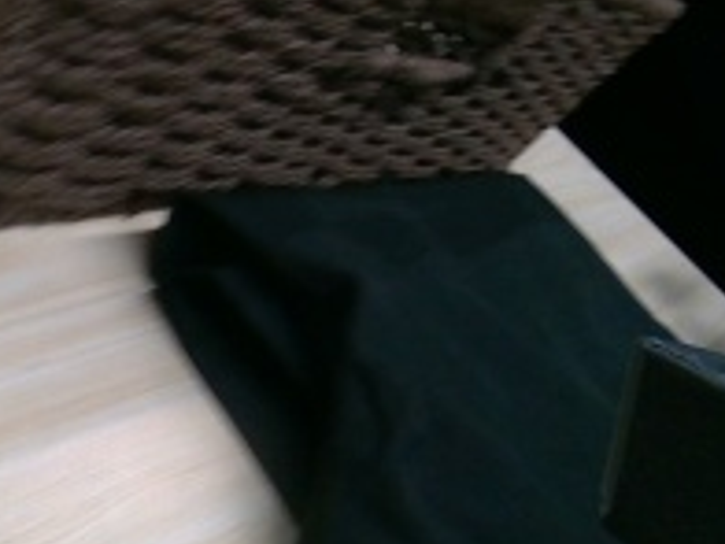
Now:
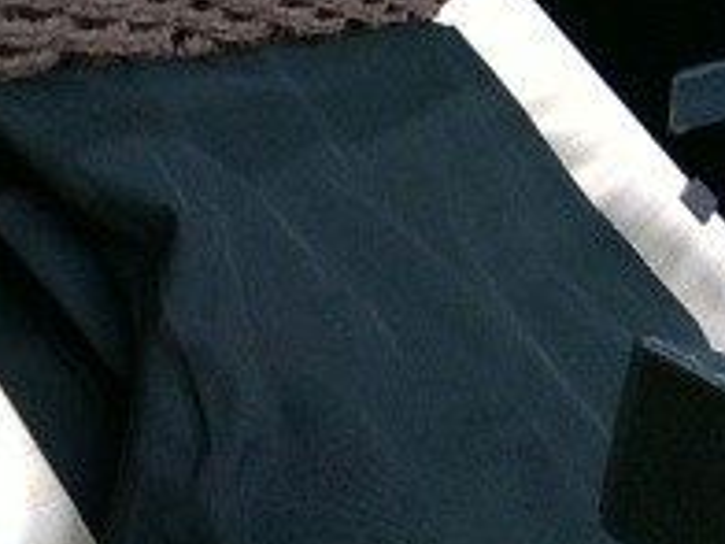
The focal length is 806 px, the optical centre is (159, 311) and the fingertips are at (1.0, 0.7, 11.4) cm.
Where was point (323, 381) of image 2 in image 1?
[460, 412]
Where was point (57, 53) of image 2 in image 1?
[239, 180]
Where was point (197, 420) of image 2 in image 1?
[380, 418]
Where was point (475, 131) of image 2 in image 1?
[552, 254]
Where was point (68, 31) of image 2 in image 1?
[248, 164]
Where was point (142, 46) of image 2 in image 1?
[293, 179]
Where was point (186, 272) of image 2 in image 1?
[364, 320]
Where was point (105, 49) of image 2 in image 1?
[268, 180]
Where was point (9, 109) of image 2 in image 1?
[232, 208]
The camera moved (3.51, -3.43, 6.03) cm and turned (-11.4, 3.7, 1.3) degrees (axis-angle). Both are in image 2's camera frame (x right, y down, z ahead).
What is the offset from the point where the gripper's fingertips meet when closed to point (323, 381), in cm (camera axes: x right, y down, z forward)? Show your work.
In image 1: (460, 412)
Lens distortion: small
Without the rotation = (460, 412) rotated by (11.4, -3.7, -1.3) degrees = (401, 244)
Disparity in y = 244 − 381 = -137 px
Pixels from centre = 244 − 311 = -67 px
Depth = (focal length × move down − pixels from centre × move ahead) ÷ disparity = (806 × (-3.43) − (-67) × 6.03) ÷ (-137) = (-2764.58 − (-404.01)) ÷ (-137) = -2360.57 ÷ (-137) = 17.2 cm
Right of the camera = (x − centre x) × depth ÷ focal length = (323 − 159) × 17.2 ÷ 806 = 3.5 cm
Down from the camera = (y − centre y) × depth ÷ focal length = (381 − 311) × 17.2 ÷ 806 = 1.5 cm
From the fingertips = (right, down, depth) − fingertips = (3.5, 1.5, 17.2) − (1.0, 0.7, 11.4) = (2.5, 0.8, 5.8) cm
Between the fingers? no
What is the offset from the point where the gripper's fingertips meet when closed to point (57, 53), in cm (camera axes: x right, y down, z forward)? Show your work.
In image 1: (239, 180)
Lens distortion: small
Without the rotation = (239, 180) rotated by (11.4, -3.7, -1.3) degrees = (184, 7)
Disparity in x = 184 − 57 = 127 px
Pixels from centre = 184 − 159 = 25 px
Depth = (focal length × move right − pixels from centre × move ahead) ÷ disparity = (806 × 3.51 − 25 × 6.03) ÷ 127 = (2829.06 − 150.75) ÷ 127 = 2678.31 ÷ 127 = 21.1 cm
Right of the camera = (x − centre x) × depth ÷ focal length = (57 − 159) × 21.1 ÷ 806 = -2.7 cm
Down from the camera = (y − centre y) × depth ÷ focal length = (53 − 311) × 21.1 ÷ 806 = -6.8 cm
From the fingertips = (right, down, depth) − fingertips = (-2.7, -6.8, 21.1) − (1.0, 0.7, 11.4) = (-3.7, -7.5, 9.7) cm
Between the fingers? no
